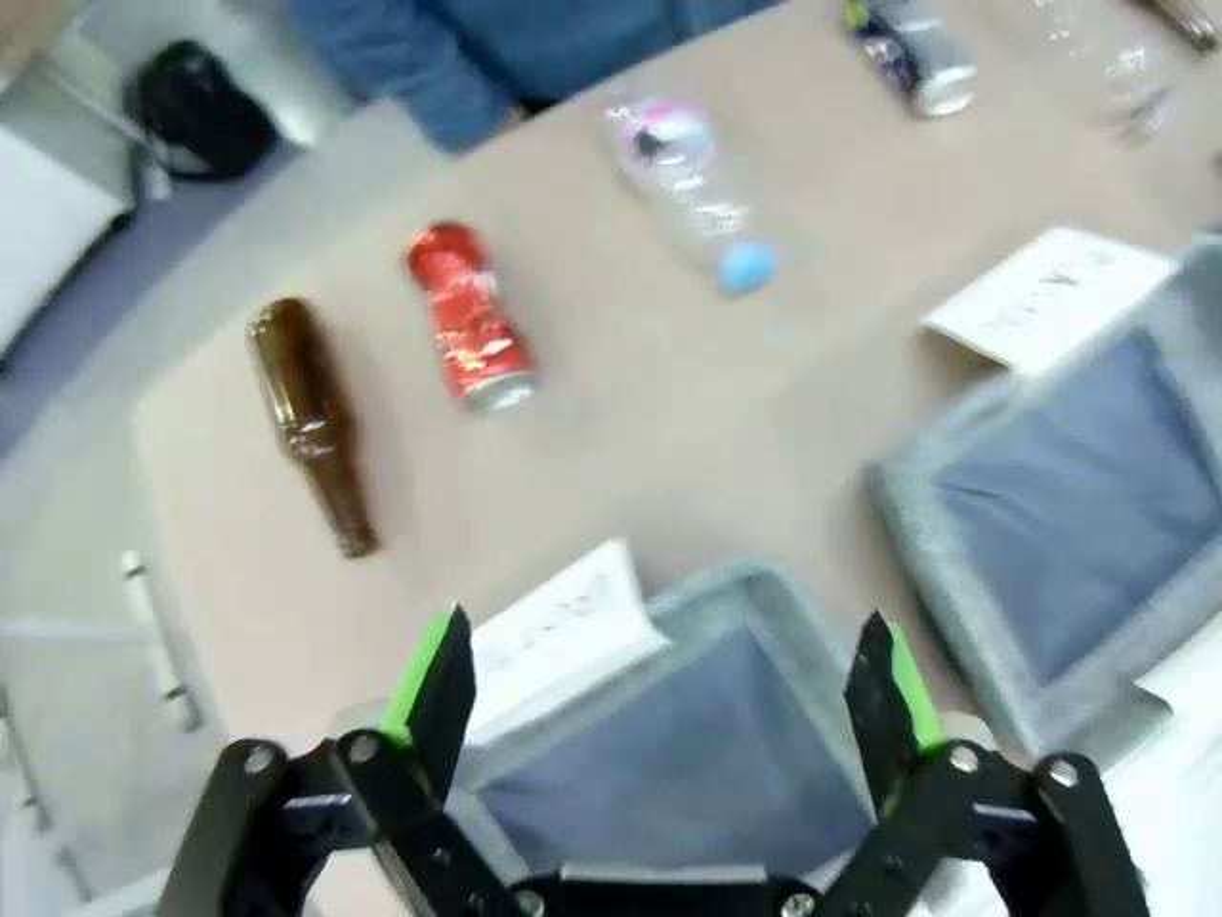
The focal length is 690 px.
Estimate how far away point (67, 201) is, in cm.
141.1
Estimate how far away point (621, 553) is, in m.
0.403
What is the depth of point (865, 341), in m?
0.420
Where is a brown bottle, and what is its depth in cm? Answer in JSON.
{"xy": [302, 386], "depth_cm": 43.7}
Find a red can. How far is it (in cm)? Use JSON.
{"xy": [485, 358], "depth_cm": 41.9}
